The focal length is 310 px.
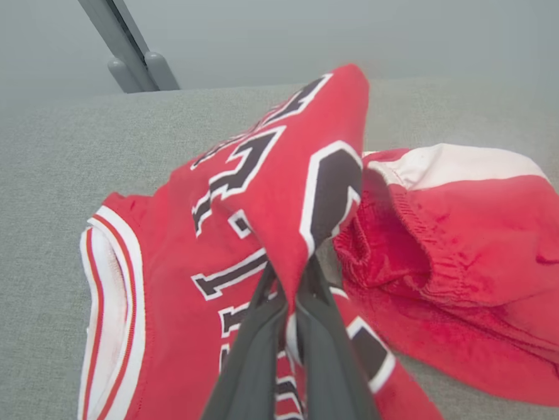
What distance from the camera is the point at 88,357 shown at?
202mm

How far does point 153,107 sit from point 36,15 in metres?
0.402

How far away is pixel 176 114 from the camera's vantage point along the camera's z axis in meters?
0.323

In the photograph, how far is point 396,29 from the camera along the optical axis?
1.660 ft

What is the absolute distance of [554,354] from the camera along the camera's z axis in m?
0.160

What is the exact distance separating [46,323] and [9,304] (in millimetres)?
40

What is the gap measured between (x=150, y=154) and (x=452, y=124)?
28.0 centimetres

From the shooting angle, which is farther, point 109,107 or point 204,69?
point 204,69

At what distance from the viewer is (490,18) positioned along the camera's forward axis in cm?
47.2

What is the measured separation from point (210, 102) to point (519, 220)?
0.950 ft

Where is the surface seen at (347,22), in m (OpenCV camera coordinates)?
(0.112, -0.310, 0.501)

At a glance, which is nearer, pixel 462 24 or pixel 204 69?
pixel 462 24

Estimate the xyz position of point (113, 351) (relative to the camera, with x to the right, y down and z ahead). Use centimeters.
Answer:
(-10.3, 8.7, 19.4)

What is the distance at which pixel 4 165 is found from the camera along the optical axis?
12.17 inches

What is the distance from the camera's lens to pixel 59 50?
57.9cm

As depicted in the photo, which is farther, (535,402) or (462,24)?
(462,24)

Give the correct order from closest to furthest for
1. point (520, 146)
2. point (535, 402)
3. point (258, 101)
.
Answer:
point (535, 402)
point (520, 146)
point (258, 101)

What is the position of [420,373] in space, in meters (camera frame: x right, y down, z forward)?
(0.083, 0.096, 0.181)

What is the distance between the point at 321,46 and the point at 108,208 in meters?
0.466

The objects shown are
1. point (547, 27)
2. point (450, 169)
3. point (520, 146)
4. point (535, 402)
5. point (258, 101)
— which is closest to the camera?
point (535, 402)

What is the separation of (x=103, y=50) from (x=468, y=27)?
0.646 meters

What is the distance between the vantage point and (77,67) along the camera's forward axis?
24.05 inches

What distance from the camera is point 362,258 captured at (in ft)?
0.602
